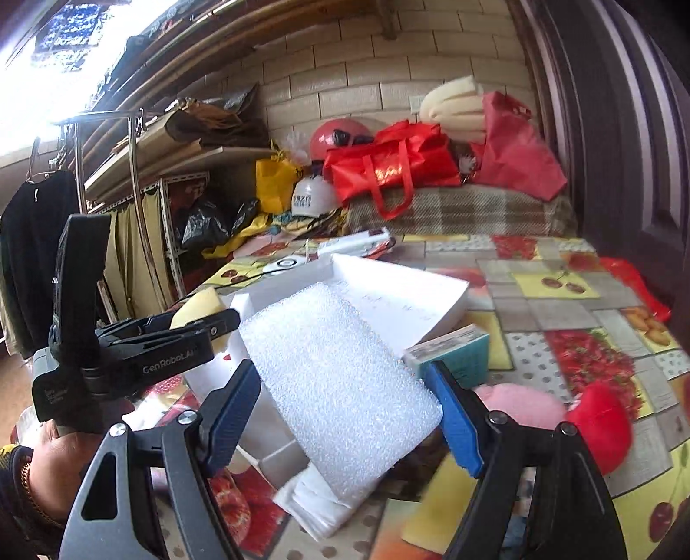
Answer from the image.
The estimated distance from the fruit-patterned tablecloth at pixel x=562, y=302 to the packaged sponge at pixel x=454, y=352 is 27 cm.
As the crow flies, the box at pixel x=402, y=298 to the pink plush at pixel x=519, y=402 is 25 cm.
The Euclidean distance from the point at x=441, y=500 to the point at x=305, y=199 measures 96 cm.
When the white foam sheet at pixel x=337, y=381 and the box at pixel x=402, y=298 are compared by distance to the camera, the closer is the white foam sheet.
The distance separating the point at x=362, y=437 and the point at x=282, y=263 is roughly 48 cm.
